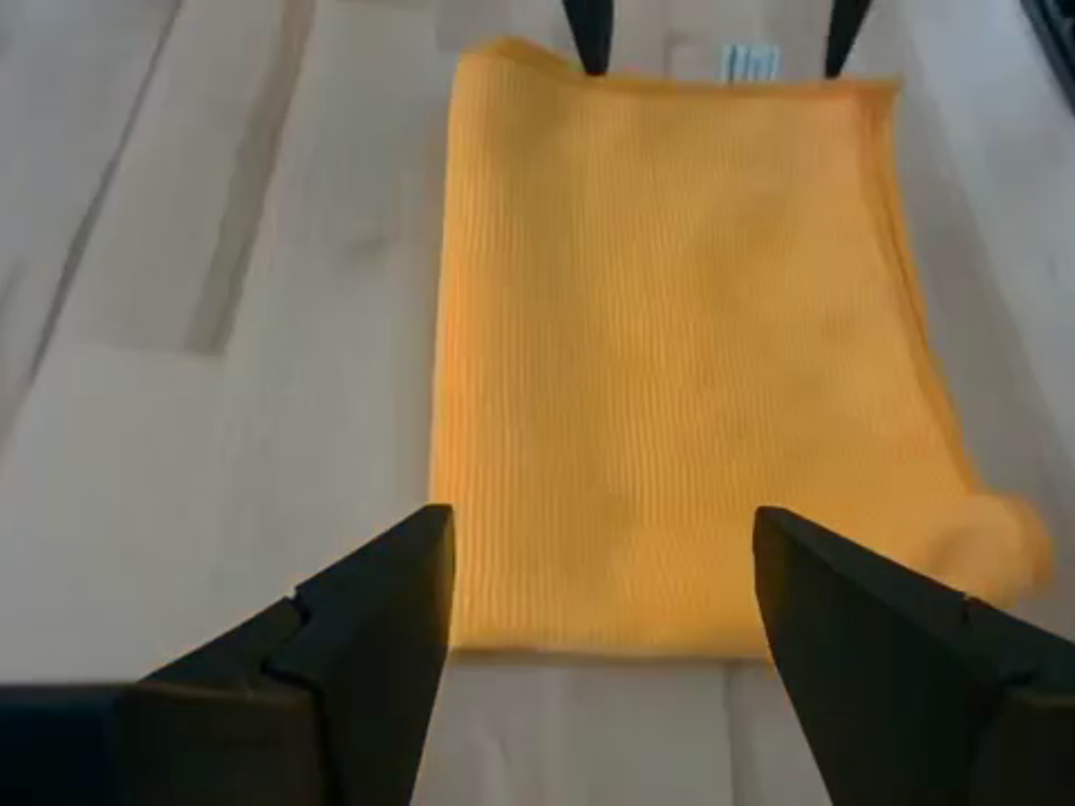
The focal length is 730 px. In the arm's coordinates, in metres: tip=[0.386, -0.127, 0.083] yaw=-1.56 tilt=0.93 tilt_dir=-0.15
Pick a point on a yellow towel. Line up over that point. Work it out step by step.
Yellow towel: pixel (690, 379)
Where the gripper would land: (517, 651)
Error right in the picture ≈ 0.049 m
Error up in the picture ≈ 0.078 m
Picture right, in the arm's axes = (cos(yaw), sin(yaw)) = (cos(-1.56), sin(-1.56)) = (0.011, -1.000)
Picture up, in the arm's axes = (-sin(yaw), cos(yaw)) = (1.000, 0.011)
Move = error right * picture right + error up * picture up = 0.049 * (0.011, -1.000) + 0.078 * (1.000, 0.011) = (0.079, -0.048) m
Target = tip + move = (0.386, -0.127) + (0.079, -0.048) = (0.465, -0.175) m
Length of the move = sqrt(0.079^2 + (-0.048)^2) = 0.092 m
Lined up before the move (within 0.02 m)? 0.092 >= 0.02, so no
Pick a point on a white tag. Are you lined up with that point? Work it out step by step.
White tag: pixel (749, 59)
Where the gripper would land: (517, 651)
Error right in the picture ≈ 0.087 m
Error up in the picture ≈ 0.232 m
Picture right, in the arm's axes = (cos(yaw), sin(yaw)) = (cos(-1.56), sin(-1.56)) = (0.011, -1.000)
Picture up, in the arm's axes = (-sin(yaw), cos(yaw)) = (1.000, 0.011)
Move = error right * picture right + error up * picture up = 0.087 * (0.011, -1.000) + 0.232 * (1.000, 0.011) = (0.233, -0.084) m
Target = tip + move = (0.386, -0.127) + (0.233, -0.084) = (0.619, -0.211) m
Length of the move = sqrt(0.233^2 + (-0.084)^2) = 0.248 m
Lined up (within 0.02 m)? 0.248 >= 0.02, so no
